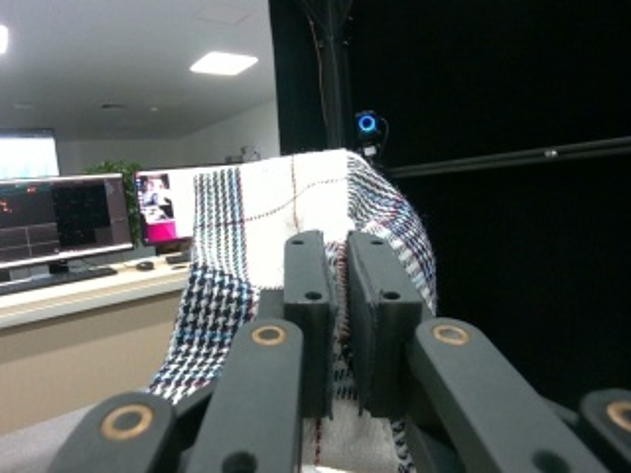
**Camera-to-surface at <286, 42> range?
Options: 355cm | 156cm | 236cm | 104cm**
156cm

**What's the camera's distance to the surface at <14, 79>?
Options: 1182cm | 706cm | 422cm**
422cm

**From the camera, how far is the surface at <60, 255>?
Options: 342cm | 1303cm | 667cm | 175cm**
175cm

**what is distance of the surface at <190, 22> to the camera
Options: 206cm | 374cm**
374cm

